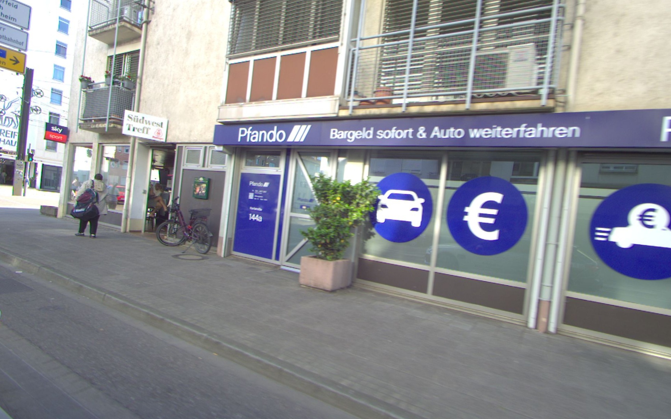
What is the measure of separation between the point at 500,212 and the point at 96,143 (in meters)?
12.2

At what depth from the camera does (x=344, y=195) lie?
6.29 metres

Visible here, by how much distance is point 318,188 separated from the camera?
6098 mm

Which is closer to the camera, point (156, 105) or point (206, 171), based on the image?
point (206, 171)

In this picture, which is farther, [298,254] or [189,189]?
[189,189]

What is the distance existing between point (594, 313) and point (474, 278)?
5.19 ft

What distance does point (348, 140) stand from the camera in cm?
629

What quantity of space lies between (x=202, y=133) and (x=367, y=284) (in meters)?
5.62

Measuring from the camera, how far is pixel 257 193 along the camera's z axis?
8029 millimetres

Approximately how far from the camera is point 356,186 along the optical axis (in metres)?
6.23

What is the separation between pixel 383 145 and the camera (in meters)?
5.91

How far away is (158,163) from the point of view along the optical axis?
636 inches

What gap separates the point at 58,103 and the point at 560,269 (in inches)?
2232

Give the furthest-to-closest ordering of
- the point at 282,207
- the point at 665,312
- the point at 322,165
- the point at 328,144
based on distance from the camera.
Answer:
1. the point at 282,207
2. the point at 322,165
3. the point at 328,144
4. the point at 665,312

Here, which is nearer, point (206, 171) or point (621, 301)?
point (621, 301)

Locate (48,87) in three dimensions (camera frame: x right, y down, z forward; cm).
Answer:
(-3486, -1427, 4383)

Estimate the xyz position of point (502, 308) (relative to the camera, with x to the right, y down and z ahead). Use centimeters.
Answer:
(251, 143, 532)

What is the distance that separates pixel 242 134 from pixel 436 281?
4.82 m

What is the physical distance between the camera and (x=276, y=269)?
7376 mm

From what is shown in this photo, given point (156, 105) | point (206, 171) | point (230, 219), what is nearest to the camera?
point (230, 219)

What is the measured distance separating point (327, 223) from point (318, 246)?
0.46 metres

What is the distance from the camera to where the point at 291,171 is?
24.8 ft

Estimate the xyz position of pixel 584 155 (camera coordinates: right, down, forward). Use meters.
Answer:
(3.43, -0.71, 4.94)
